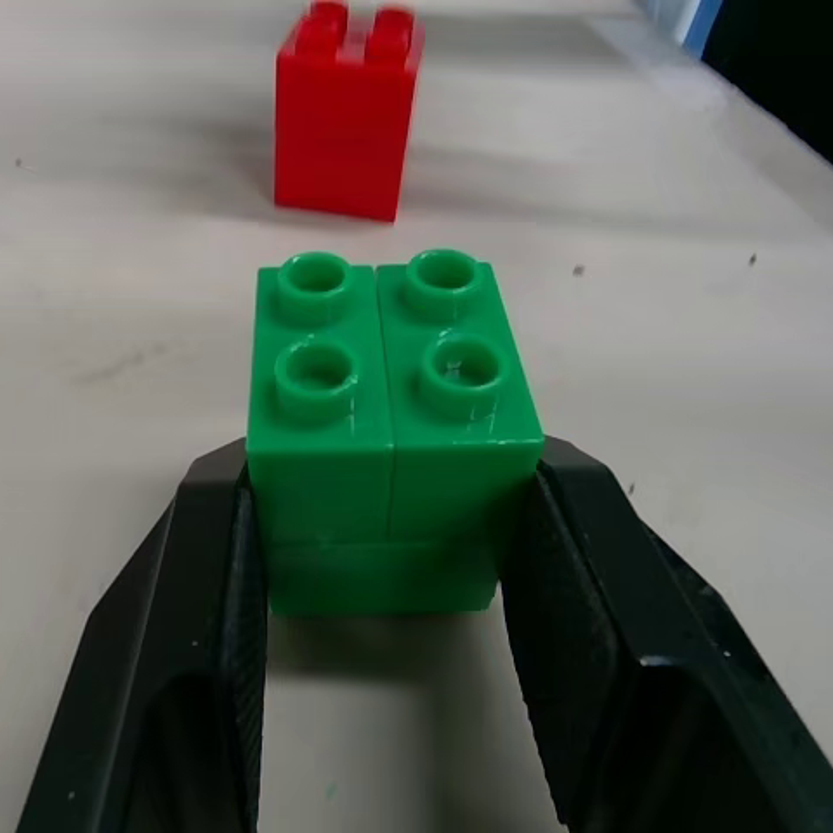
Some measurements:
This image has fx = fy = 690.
- Guess the length of the green cube seen at (320, 415).
- 1.5 in
- Camera-to-red cube seen at (346, 73) range?
- 6.1 in
- How wide must the gripper open to fit around the green cube seen at (320, 415)?
- 0.6 in
- What distance is the green cube seen at (320, 415) from the camera at?
- 3.0 in
